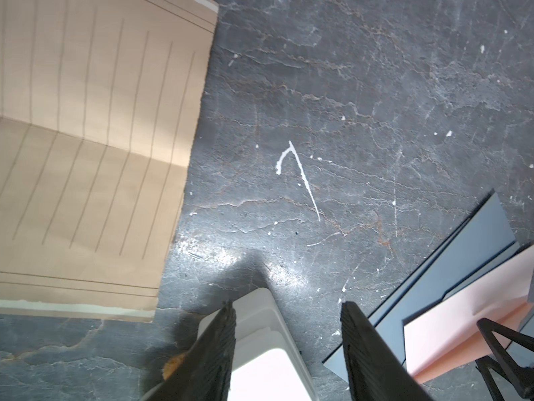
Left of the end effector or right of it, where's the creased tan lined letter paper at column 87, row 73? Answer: For the creased tan lined letter paper at column 87, row 73, it's left.
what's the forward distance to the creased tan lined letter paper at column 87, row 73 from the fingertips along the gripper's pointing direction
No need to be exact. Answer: I'd say 3 in.
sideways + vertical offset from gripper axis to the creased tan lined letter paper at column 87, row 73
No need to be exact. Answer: The alignment correction needed for the creased tan lined letter paper at column 87, row 73 in the gripper's frame is 4 in left and 3 in up.
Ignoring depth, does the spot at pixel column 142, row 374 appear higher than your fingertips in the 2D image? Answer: No.
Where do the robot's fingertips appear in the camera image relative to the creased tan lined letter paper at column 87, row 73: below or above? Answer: In the camera image, the robot's fingertips are below the creased tan lined letter paper at column 87, row 73.
